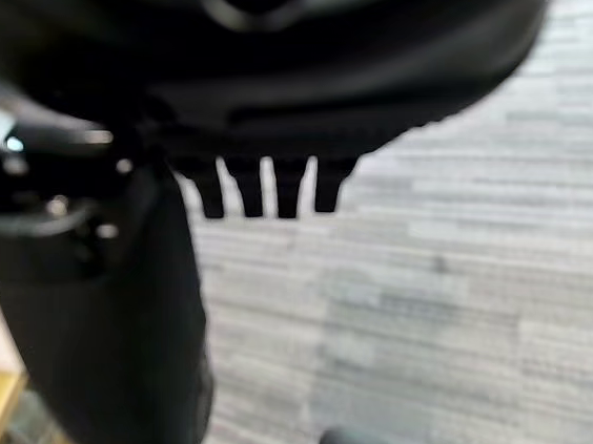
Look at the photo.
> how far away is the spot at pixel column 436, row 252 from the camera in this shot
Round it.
62 centimeters
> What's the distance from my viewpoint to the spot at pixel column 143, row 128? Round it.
5 centimeters
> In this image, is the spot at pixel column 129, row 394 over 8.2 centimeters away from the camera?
no
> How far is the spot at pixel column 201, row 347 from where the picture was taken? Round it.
7 centimeters
